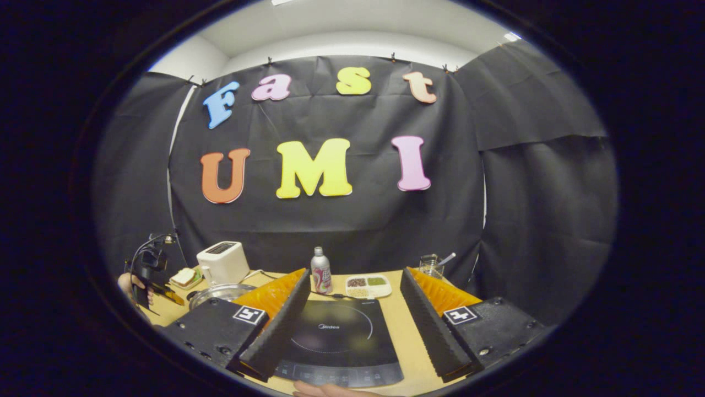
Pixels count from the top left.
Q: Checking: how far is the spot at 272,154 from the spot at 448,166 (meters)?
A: approx 0.884 meters
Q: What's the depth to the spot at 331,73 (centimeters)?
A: 74.8 centimeters from the camera.
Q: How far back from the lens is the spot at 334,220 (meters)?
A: Somewhere near 0.815 meters.
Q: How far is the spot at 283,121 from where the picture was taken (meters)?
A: Around 0.747 meters.
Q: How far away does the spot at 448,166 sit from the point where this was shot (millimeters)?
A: Looks like 807 millimeters.
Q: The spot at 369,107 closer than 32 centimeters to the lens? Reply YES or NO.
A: NO
